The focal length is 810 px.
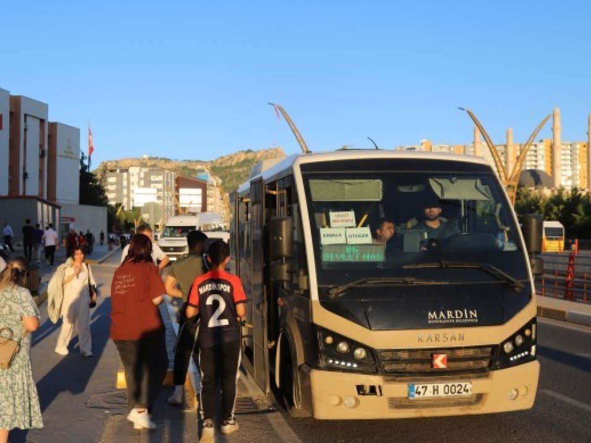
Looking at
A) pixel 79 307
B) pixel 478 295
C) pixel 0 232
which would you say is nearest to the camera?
pixel 478 295

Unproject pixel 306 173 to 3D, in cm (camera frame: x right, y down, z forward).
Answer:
(10, -44, 744)

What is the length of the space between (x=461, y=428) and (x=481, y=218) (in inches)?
73.7

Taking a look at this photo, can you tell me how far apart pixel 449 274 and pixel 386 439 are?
1.50 metres

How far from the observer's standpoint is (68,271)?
36.8 ft

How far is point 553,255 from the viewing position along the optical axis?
3028 cm

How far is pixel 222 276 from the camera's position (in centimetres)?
682

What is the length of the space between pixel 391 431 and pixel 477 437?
0.76 meters

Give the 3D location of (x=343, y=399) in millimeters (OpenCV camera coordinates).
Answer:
(372, 1392, 6384)

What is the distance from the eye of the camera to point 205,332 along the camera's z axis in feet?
22.2

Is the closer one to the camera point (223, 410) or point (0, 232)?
point (223, 410)

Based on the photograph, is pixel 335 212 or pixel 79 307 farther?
pixel 79 307

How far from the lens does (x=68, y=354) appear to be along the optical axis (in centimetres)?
1165

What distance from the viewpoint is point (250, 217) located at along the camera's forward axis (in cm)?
967

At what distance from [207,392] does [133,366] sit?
0.75m

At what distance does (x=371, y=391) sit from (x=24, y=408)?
2.61 metres

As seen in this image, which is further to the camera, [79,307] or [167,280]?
[79,307]

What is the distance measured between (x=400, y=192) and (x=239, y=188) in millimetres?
4523

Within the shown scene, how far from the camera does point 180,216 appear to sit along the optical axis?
42.9 m

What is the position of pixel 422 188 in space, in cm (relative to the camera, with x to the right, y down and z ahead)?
(115, -30, 745)

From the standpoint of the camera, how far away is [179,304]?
61.8 feet

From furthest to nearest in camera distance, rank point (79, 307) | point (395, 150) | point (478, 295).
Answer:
1. point (79, 307)
2. point (395, 150)
3. point (478, 295)

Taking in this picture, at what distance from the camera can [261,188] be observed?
327 inches
